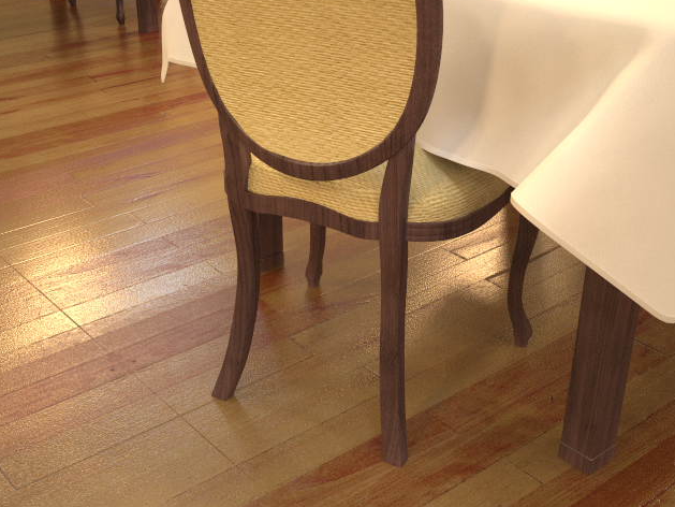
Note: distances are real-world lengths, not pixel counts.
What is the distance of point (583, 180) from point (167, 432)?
880 mm

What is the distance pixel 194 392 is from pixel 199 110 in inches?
65.3

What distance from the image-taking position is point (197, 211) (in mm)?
2515

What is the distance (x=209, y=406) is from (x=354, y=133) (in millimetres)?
628

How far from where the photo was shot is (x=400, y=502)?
152 centimetres

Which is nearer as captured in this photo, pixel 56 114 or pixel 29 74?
pixel 56 114

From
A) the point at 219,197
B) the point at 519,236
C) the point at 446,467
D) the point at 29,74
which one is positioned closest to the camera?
the point at 446,467

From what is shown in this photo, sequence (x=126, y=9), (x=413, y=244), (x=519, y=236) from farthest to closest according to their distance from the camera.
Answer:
(x=126, y=9) > (x=413, y=244) > (x=519, y=236)

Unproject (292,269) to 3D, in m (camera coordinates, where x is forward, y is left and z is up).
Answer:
(2.23, 0.11, -0.04)

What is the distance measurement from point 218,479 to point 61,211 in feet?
3.90

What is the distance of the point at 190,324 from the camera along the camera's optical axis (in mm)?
2001

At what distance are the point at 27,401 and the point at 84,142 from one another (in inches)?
54.5

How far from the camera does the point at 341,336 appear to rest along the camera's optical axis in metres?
1.97

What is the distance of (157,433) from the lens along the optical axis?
65.9 inches

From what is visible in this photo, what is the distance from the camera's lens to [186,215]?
2.49 metres

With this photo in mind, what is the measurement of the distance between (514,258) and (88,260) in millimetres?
1024

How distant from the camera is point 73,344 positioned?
6.34 feet

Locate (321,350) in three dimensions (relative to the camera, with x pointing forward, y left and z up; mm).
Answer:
(1918, 33, -196)

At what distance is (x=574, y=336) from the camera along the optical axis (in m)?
1.97

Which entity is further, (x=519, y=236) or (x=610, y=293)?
(x=519, y=236)

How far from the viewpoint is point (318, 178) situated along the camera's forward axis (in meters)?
1.46

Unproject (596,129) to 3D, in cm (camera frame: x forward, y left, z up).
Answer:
(119, -32, 15)

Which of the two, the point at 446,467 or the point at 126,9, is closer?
the point at 446,467
